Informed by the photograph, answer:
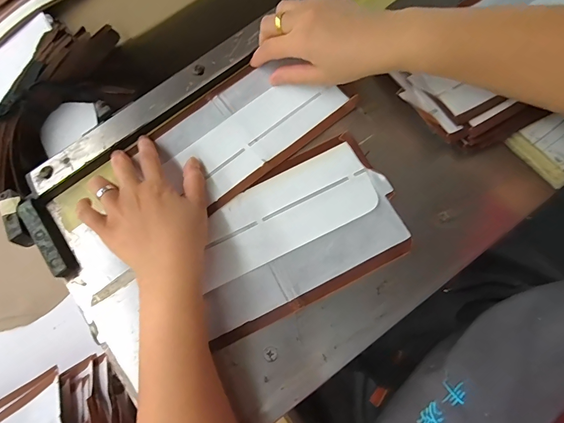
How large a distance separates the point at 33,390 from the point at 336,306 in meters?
0.289

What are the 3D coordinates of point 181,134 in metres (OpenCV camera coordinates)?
(-0.101, -0.077, 0.345)

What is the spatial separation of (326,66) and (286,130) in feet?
0.219

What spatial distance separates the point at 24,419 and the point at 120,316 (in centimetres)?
12.3

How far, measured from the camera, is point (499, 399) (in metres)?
0.207

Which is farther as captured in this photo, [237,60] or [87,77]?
[87,77]

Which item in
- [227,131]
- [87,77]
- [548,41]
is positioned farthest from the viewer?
[87,77]

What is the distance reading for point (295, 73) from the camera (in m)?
0.333

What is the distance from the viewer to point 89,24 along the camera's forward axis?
54.4 cm

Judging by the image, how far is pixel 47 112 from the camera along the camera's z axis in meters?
0.460

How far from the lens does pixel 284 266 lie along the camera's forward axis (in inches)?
12.35

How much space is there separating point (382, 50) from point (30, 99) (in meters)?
0.441

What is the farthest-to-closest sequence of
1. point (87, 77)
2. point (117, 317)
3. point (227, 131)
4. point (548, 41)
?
point (87, 77) > point (227, 131) > point (117, 317) > point (548, 41)

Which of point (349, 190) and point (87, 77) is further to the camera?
point (87, 77)

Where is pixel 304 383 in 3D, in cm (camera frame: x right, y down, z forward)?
(1.7, 14.2, 29.5)

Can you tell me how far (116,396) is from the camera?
0.303 metres

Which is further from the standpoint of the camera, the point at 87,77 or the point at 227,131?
the point at 87,77

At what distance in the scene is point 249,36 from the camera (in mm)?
365

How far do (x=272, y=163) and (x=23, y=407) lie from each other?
1.037 feet

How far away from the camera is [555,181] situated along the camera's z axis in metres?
0.343

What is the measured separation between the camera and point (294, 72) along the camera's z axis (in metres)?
0.333

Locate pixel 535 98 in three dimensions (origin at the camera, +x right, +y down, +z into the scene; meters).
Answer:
(0.195, -0.088, 0.296)

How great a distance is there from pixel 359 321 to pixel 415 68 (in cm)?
21.6
